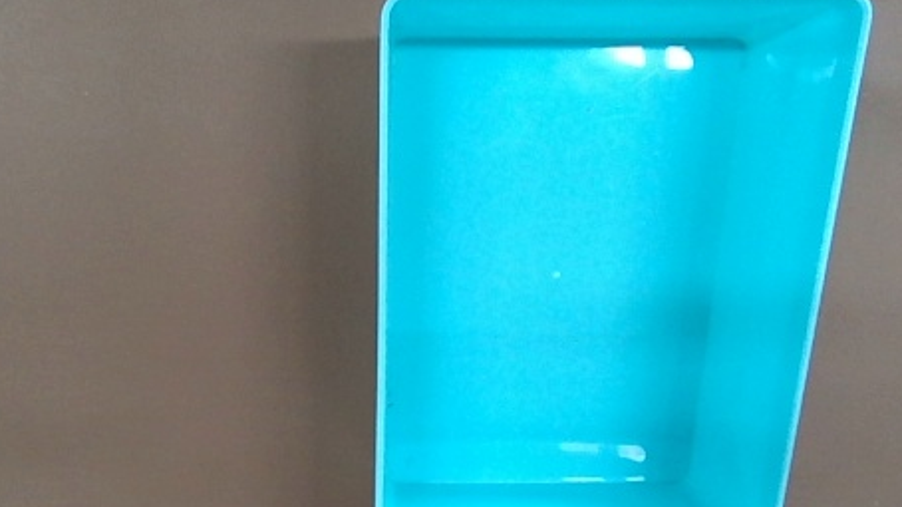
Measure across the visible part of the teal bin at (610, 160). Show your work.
Physical size: about 25.6 cm
Edges: (380, 274), (821, 280)
Size in pixels = sqrt((821 - 380)^2 + (280 - 274)^2) = 441 px
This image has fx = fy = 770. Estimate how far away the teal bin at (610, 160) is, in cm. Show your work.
Distance from the camera = focal length * physical size / size in pixels = 770 * 25.6 / 441 = 44.7 cm
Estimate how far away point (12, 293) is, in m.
0.519
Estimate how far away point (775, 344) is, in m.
0.450
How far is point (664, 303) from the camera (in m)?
0.521
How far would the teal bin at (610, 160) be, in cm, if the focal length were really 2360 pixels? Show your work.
Distance from the camera = focal length * physical size / size in pixels = 2360 * 25.6 / 441 = 137.0 cm
